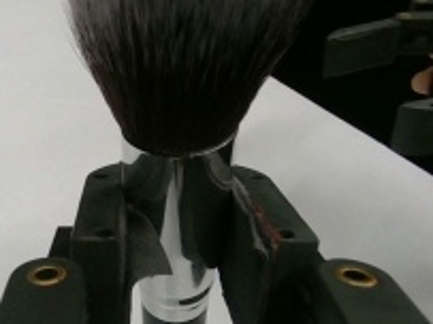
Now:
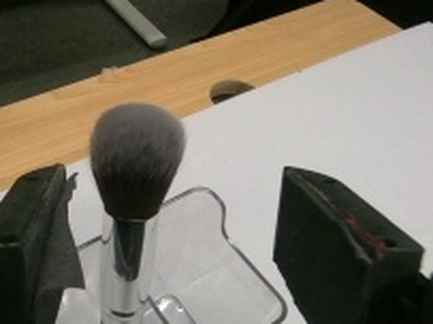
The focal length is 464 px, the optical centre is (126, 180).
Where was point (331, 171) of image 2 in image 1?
[19, 58]
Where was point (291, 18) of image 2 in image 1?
out of view
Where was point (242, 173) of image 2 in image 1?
out of view
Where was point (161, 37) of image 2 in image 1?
out of view
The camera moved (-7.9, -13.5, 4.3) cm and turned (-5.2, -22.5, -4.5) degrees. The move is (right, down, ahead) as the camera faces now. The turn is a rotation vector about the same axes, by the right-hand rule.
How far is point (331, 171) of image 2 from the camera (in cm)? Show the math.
In image 1: (19, 58)
Lens distortion: small
With the camera's turn undone = (19, 58) rotated by (5.2, 22.5, 4.5) degrees = (215, 12)
Disparity in y = 12 − 171 = -159 px
Pixels from centre = 12 − 180 = -168 px
Depth = (focal length × move down − pixels from centre × move ahead) ÷ disparity = (464 × (-13.5) − (-168) × 4.3) ÷ (-159) = (-6264 − (-722.4)) ÷ (-159) = -5541.6 ÷ (-159) = 34.9 cm
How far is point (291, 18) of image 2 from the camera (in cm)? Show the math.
In image 1: out of view, so can't triangulate
Depth by eye ≈ 51.1 cm
